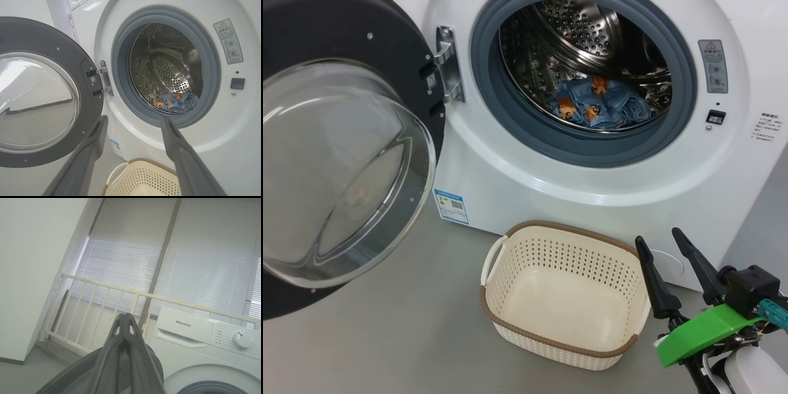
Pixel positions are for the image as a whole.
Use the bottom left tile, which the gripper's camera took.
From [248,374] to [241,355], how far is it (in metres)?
0.056

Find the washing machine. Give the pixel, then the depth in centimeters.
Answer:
[199,350], 44.3 centimeters

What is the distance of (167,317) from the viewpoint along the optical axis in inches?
19.91

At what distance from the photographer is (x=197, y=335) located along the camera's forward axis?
0.455 metres

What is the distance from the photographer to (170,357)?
1.519ft

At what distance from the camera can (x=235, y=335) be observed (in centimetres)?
42.1

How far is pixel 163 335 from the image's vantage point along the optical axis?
49.1cm

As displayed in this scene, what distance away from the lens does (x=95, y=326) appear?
1.384 meters

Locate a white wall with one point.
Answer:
(3, 274)

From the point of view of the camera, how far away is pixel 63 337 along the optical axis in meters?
1.482

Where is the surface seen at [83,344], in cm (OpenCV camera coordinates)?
(-49.5, 51.2, 138.1)

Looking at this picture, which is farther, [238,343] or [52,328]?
[52,328]

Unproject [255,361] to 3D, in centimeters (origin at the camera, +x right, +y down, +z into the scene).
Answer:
(38.4, 20.1, 39.0)

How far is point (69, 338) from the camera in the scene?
1.459 metres

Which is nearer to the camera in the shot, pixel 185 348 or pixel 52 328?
pixel 185 348

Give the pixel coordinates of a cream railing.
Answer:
[106,296]

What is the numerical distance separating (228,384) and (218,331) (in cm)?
16.1

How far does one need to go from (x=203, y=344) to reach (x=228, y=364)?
0.088m

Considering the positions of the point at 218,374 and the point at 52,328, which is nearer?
the point at 218,374

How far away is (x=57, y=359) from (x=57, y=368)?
0.474 ft
